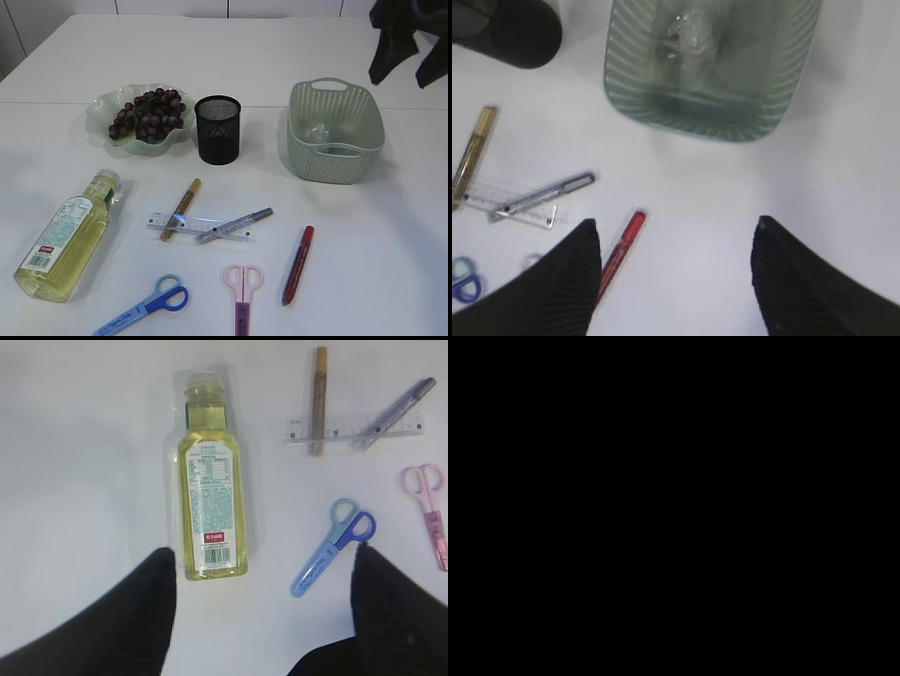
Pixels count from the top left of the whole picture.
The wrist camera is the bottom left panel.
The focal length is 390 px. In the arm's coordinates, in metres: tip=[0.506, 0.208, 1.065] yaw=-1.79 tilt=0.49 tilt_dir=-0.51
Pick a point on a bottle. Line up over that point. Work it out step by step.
Bottle: pixel (210, 498)
Going straight down, the gripper lands at: (220, 530)
Gap right in the image ≈ -0.010 m
Gap up in the image ≈ 0.030 m
Image right, in the arm's axes = (cos(yaw), sin(yaw)) = (cos(-1.79), sin(-1.79)) = (-0.217, -0.976)
Image up, in the arm's axes = (-sin(yaw), cos(yaw)) = (0.976, -0.217)
Move = gap right × image right + gap up × image up = -0.010 × (-0.217, -0.976) + 0.030 × (0.976, -0.217) = (0.031, 0.003) m
New position = tip + move = (0.506, 0.208) + (0.031, 0.003) = (0.537, 0.211) m
Distance to move = √(0.031² + 0.003²) = 0.031 m
Lined up already (within 0.02 m)? 0.031 ≥ 0.02, so no
